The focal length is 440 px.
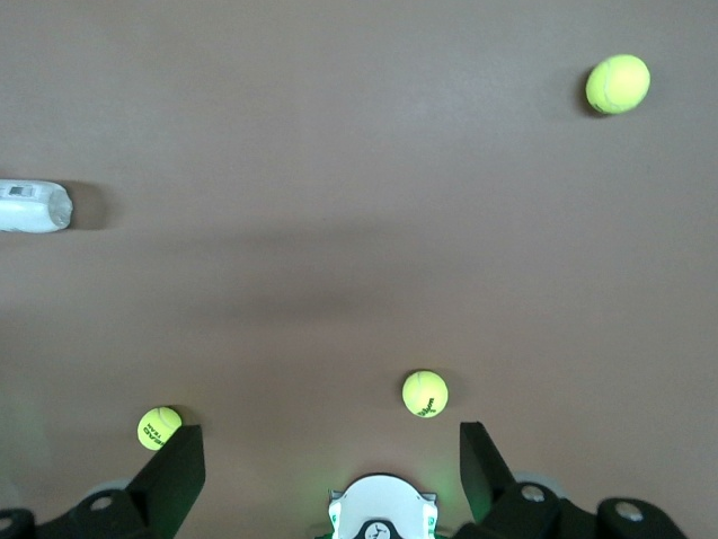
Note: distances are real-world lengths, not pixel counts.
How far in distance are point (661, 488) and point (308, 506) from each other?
0.598m

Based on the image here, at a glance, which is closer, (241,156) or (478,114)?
(478,114)

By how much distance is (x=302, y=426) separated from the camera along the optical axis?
29.24 inches

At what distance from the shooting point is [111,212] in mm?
675

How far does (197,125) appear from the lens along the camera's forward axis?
62.6 cm

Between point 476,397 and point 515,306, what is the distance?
16.4cm

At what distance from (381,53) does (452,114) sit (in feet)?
0.406

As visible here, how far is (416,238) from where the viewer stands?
2.090 feet

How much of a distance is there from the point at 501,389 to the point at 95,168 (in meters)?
0.713

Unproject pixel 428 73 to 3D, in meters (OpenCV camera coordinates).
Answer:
(0.093, -0.259, 0.577)

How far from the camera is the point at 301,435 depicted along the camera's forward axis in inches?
29.45

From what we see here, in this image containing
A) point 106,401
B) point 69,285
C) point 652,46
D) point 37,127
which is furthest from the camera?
point 106,401

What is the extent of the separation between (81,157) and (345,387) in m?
0.541

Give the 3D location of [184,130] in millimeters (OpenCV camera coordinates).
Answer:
(-252, -201, 629)

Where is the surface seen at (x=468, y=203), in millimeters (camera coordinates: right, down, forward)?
(155, -93, 617)

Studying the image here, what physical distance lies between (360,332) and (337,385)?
0.102m

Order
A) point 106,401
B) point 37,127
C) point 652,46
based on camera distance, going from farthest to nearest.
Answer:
1. point 106,401
2. point 37,127
3. point 652,46

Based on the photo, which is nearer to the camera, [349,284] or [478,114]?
[478,114]

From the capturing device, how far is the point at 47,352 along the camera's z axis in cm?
75.4

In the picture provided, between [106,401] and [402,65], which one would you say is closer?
[402,65]

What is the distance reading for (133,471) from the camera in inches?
31.74

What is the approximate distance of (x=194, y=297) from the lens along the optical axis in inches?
27.48

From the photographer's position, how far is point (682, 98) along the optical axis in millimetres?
553
